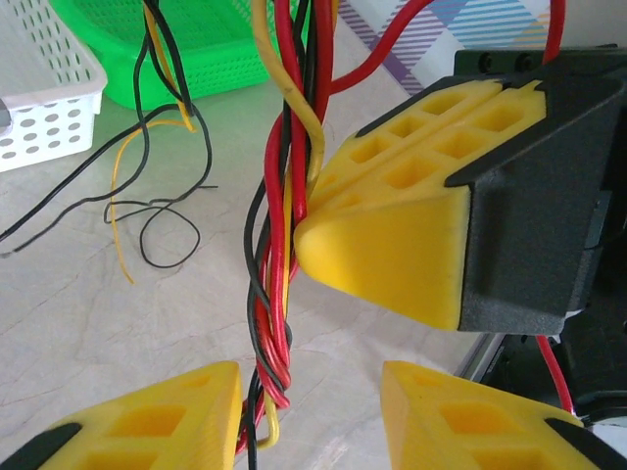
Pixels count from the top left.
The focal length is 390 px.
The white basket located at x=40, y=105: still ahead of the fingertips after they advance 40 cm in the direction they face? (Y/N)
N
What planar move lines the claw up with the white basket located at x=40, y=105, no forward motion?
left by 16.6 cm, up by 4.2 cm
